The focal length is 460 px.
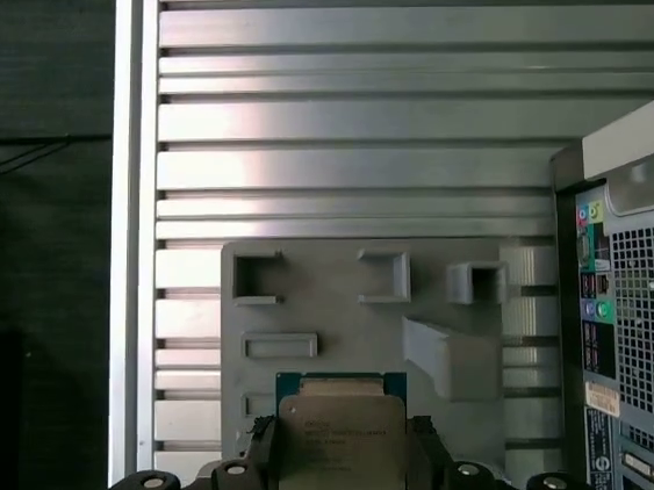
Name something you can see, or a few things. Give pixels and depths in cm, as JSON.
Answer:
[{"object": "cpu", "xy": [338, 436], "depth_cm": 15.1}]

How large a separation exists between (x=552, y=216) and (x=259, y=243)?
0.768ft

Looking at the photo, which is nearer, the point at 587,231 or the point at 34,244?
the point at 587,231

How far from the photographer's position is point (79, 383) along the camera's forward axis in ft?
3.846

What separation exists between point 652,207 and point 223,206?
29.1 cm

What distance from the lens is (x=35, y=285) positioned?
1.198m

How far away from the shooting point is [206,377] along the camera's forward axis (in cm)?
35.9

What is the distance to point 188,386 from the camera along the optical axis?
1.176 feet

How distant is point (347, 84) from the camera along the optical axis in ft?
1.241

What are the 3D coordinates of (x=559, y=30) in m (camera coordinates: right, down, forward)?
(0.190, -0.176, 0.383)

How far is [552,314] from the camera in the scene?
365 mm

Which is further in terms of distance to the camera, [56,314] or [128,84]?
[56,314]

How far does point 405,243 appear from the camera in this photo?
36.4cm

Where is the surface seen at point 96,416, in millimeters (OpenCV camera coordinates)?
(-599, 446, 1166)

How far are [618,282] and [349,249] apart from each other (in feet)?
0.608

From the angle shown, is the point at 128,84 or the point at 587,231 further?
the point at 128,84

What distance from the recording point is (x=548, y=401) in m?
0.360

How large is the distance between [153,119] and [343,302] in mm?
214
